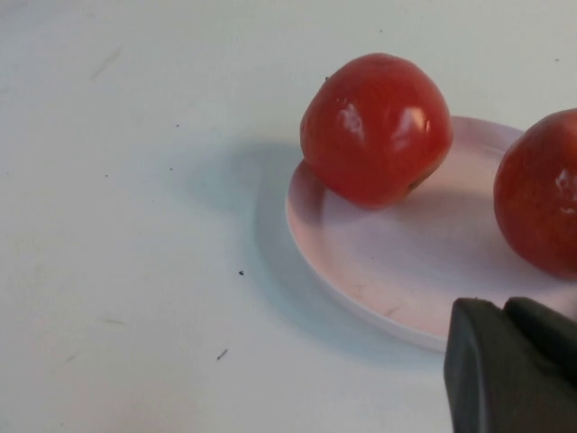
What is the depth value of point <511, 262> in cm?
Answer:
approximately 29.2 centimetres
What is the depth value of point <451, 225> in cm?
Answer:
approximately 31.3 centimetres
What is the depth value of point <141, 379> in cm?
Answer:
approximately 24.4 centimetres
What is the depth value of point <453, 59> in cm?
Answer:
approximately 47.7 centimetres
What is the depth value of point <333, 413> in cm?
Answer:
approximately 23.2 centimetres
